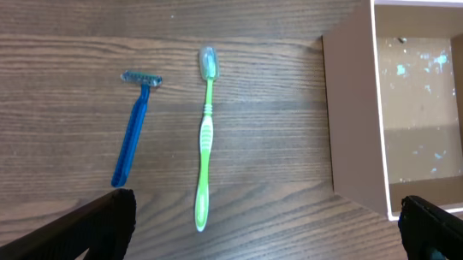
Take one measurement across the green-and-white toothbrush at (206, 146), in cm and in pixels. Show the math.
Actual size ≈ 18.1 cm
Edges: (204, 226), (210, 47)
Size in the image = sqrt((210 - 204)^2 + (226 - 47)^2) = 179 px
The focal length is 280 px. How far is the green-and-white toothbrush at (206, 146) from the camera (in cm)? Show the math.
Distance = focal length * actual size / size in the image = 280 * 18.1 / 179 = 28.3 cm
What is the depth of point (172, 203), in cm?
28.2
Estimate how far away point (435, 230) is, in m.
0.076
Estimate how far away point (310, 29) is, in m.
0.328
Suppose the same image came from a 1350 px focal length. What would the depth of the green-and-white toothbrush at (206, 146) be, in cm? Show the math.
Distance = focal length * actual size / size in the image = 1350 * 18.1 / 179 = 136.5 cm
